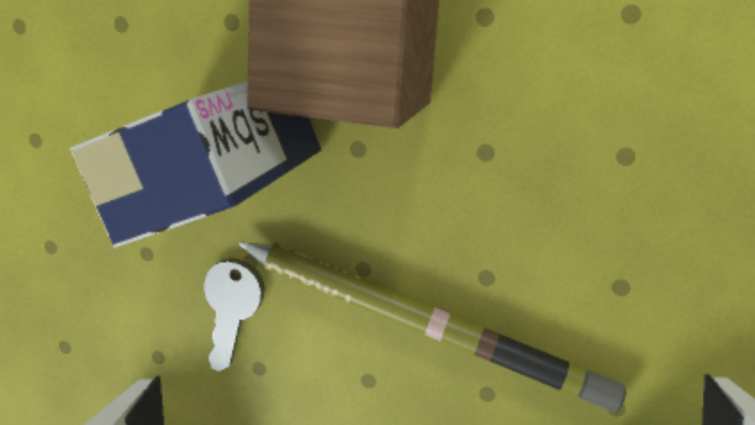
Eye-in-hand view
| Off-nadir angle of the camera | 24° |
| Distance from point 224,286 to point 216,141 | 7.7 centimeters |
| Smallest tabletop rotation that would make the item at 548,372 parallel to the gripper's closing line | 19° |
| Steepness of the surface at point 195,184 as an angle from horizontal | 0° |
